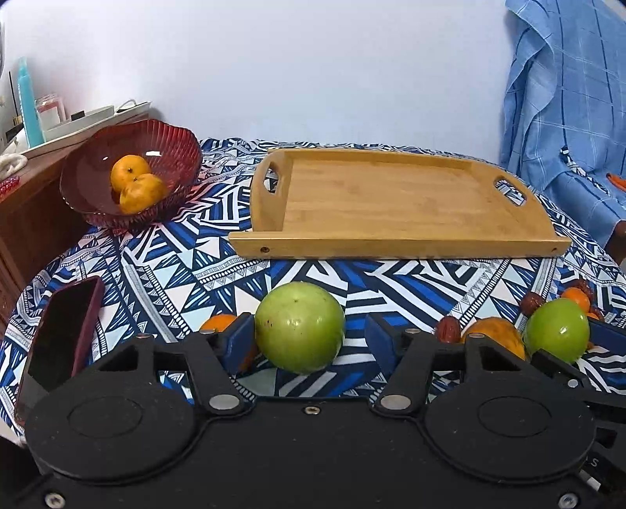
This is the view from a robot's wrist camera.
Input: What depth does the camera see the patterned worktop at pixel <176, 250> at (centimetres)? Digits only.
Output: 28.5
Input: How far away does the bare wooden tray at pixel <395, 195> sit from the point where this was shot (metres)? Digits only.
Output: 0.352
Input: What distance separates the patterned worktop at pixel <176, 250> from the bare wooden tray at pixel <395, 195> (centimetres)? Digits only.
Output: 26.5
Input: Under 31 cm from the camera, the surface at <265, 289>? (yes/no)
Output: yes
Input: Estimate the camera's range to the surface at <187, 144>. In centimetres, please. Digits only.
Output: 40.3
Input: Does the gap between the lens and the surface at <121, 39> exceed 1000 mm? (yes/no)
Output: no
